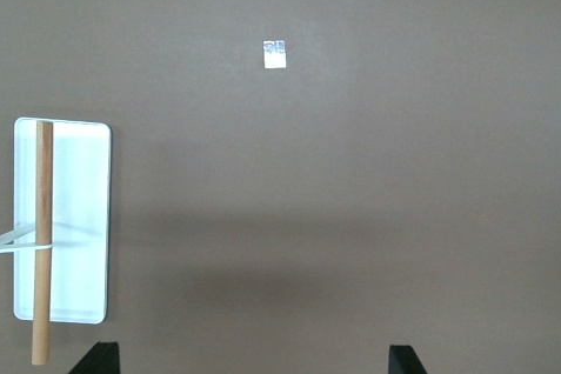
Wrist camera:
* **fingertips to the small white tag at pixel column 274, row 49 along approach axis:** 370 mm
